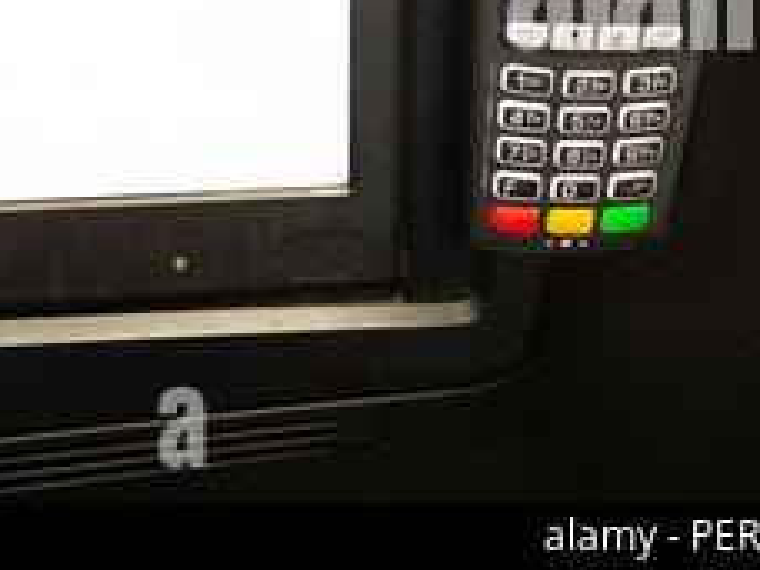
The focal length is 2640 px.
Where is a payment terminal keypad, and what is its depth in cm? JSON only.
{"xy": [581, 131], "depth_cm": 84.0}
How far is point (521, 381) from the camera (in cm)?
90.8
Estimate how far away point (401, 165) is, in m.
0.875
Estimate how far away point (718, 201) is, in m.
0.896
